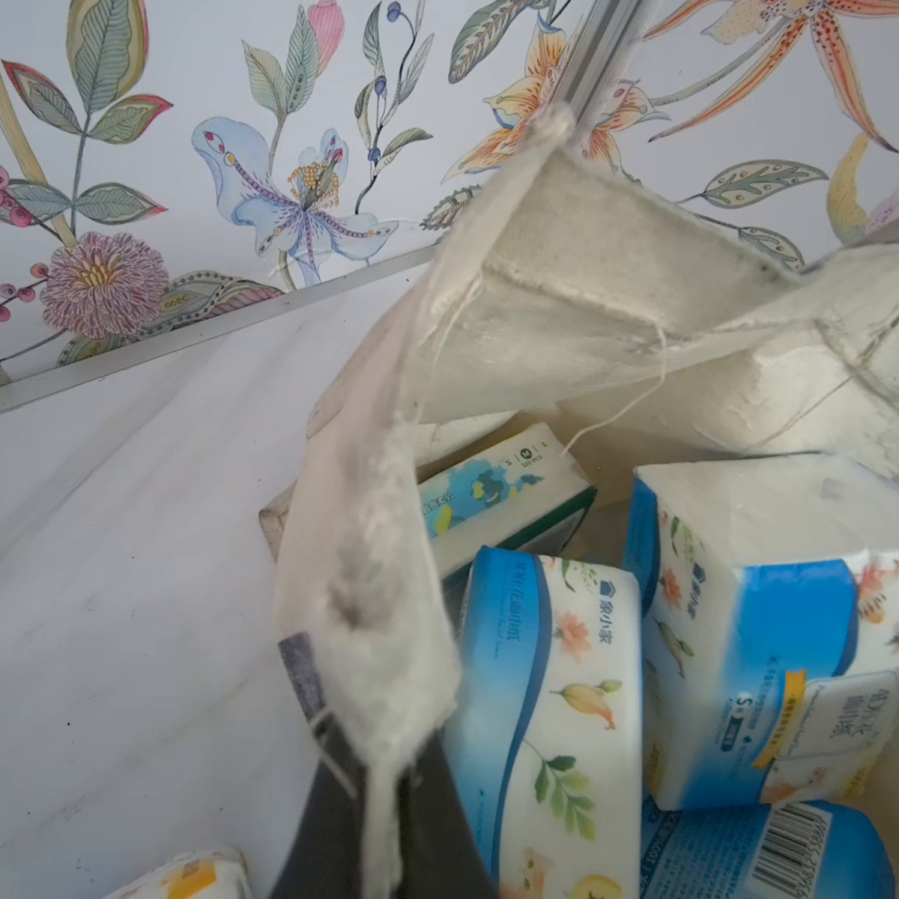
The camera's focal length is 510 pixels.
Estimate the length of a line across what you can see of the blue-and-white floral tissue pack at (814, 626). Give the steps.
Real size ≈ 13.7 cm
Opposite edges: (802, 454), (827, 798)
Size in the image = √((827 − 802)² + (798 − 454)²) = 345 px
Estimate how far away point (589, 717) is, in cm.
16.7
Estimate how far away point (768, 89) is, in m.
0.415
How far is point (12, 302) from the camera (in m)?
0.336
